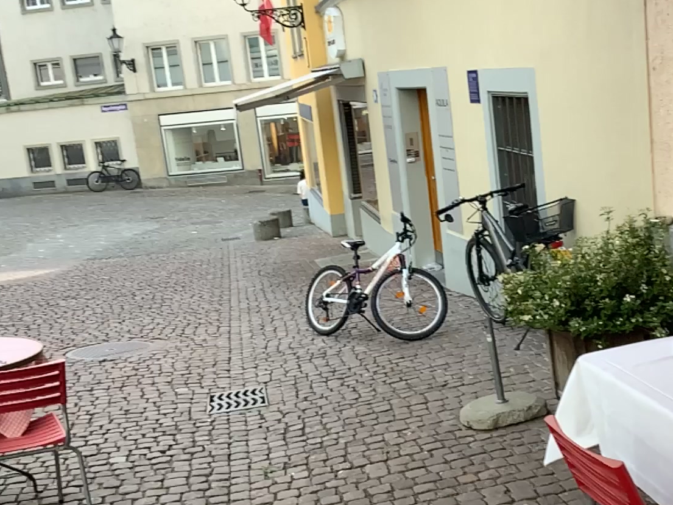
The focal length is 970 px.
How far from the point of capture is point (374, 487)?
4.30m

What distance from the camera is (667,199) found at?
477 cm

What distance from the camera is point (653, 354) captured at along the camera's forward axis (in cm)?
276

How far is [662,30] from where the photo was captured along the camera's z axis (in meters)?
4.59
